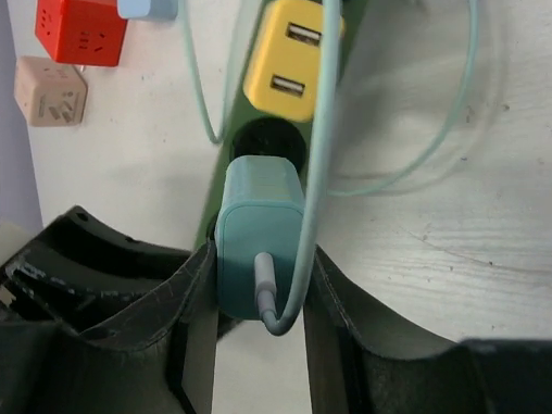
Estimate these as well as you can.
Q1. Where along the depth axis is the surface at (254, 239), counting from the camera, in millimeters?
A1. 125 mm

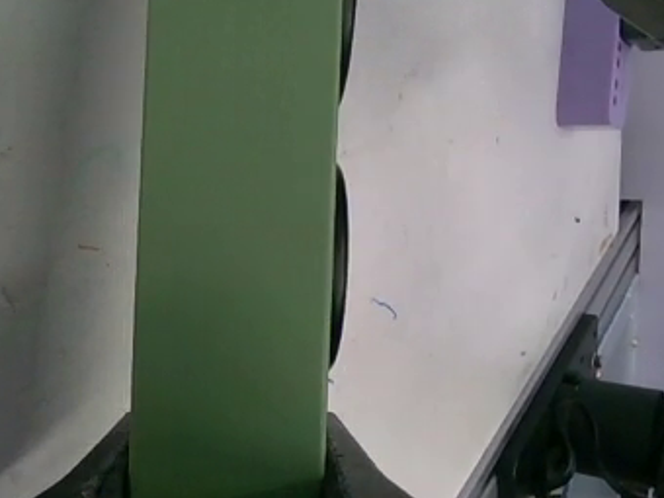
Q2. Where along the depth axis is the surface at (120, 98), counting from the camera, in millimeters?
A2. 166 mm

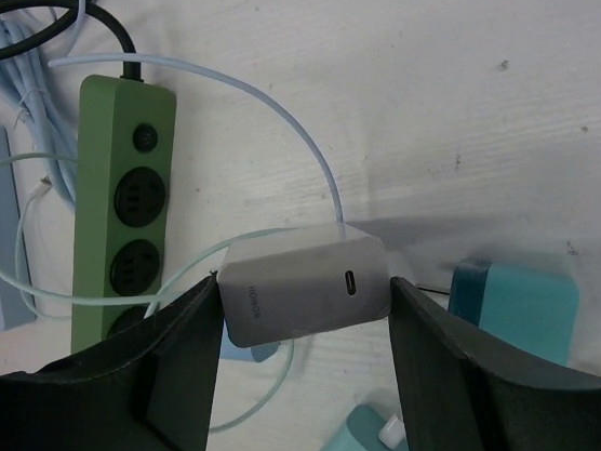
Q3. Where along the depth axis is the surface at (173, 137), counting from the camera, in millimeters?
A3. 269 mm

